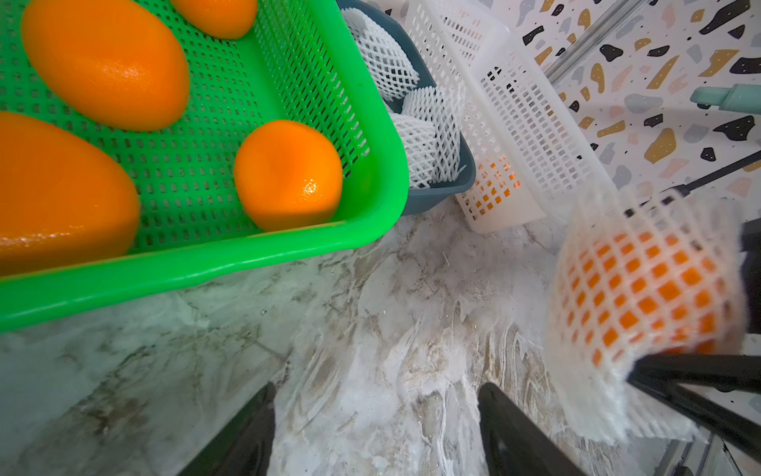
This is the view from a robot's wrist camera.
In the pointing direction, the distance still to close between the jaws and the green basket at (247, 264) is 3cm.
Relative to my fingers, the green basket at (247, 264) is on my left.
